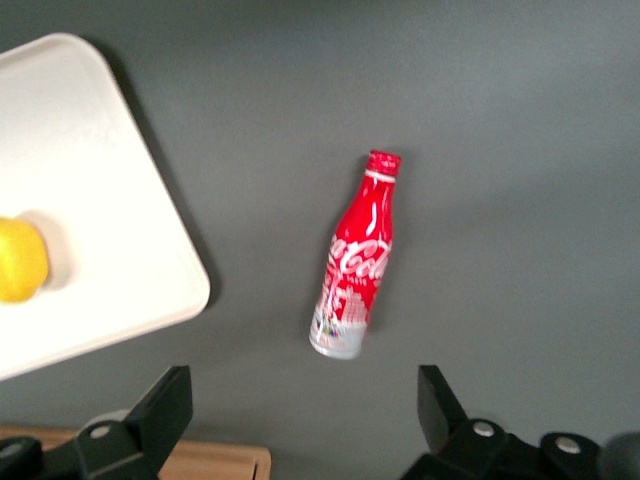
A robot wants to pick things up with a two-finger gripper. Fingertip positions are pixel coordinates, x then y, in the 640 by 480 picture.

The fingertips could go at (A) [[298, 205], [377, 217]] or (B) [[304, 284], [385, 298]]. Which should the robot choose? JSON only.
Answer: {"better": "B", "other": "finger_hits_object"}

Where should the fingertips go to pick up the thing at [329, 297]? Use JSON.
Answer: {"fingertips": [[317, 246], [393, 262]]}

